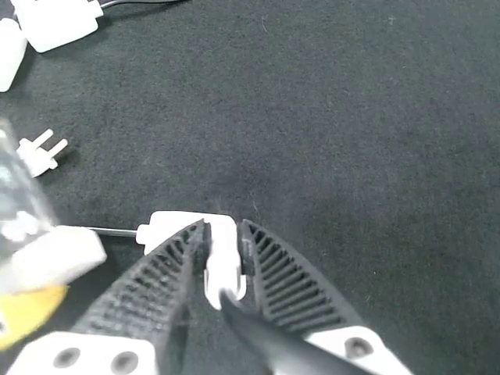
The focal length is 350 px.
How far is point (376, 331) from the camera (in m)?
0.197
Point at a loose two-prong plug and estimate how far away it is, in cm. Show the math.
Position in the image: (39, 152)
Opposite edges: (38, 136), (52, 169)
Span in the image = sqrt((52 - 38)^2 + (169 - 136)^2) = 36 px
Physical span: about 2.1 cm
Distance = focal length * physical span / span in the image = 350 * 2.1 / 36 = 20.4 cm
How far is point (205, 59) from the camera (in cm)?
26.1
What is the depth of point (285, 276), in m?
0.101
